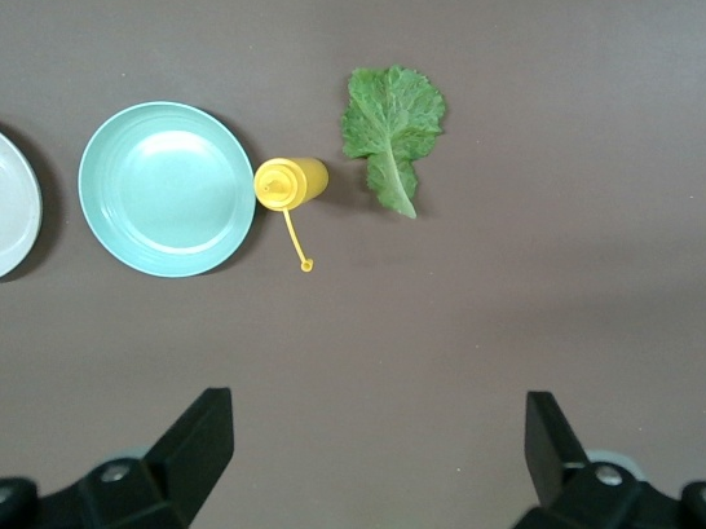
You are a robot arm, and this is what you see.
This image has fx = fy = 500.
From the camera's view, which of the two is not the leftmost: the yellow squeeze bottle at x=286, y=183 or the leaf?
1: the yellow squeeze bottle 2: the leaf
2

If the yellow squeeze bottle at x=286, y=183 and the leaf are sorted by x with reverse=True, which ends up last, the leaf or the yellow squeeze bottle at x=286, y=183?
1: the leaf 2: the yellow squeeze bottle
2

